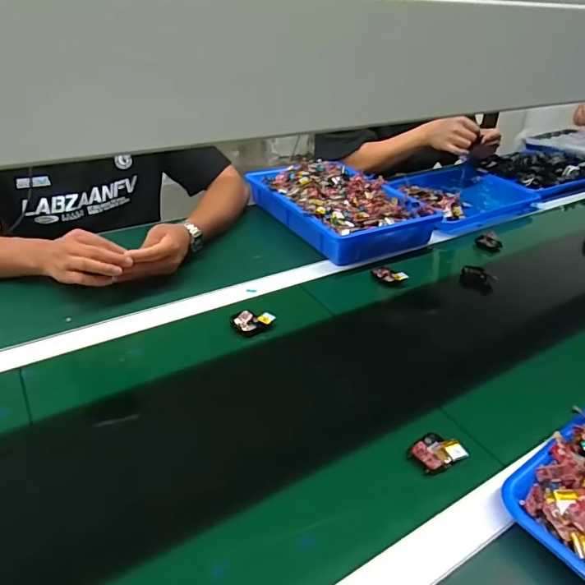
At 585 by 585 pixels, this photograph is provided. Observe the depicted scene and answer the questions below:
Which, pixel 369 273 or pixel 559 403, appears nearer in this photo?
pixel 559 403

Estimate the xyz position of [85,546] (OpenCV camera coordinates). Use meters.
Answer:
(-0.344, 0.423, 0.769)

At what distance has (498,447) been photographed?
1.615 feet

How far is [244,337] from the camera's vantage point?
644 mm

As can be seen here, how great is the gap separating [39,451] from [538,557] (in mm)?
742

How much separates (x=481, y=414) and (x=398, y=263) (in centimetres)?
33.1

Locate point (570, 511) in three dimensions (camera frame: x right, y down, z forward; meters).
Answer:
(0.243, 0.191, 0.403)

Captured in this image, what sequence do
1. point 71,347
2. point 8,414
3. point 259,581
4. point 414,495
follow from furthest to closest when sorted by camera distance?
point 71,347, point 8,414, point 414,495, point 259,581

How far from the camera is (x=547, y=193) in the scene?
3.567 feet

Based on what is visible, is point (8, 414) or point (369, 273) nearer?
point (8, 414)

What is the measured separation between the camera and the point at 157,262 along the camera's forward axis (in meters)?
0.69

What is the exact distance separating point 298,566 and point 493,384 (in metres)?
0.30

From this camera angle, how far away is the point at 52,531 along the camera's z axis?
75.2 centimetres

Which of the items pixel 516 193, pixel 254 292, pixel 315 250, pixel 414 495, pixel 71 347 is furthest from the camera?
pixel 516 193

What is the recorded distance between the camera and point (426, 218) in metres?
0.86

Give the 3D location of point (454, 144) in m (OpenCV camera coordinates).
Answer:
(0.367, -0.336, 1.046)

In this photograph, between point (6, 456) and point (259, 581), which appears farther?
point (6, 456)

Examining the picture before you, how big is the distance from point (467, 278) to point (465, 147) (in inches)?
15.92

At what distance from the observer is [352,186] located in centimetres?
98.2

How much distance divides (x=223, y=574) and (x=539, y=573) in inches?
10.33

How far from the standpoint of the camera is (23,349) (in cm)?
56.8

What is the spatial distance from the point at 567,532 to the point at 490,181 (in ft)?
3.07

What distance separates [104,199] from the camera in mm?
918
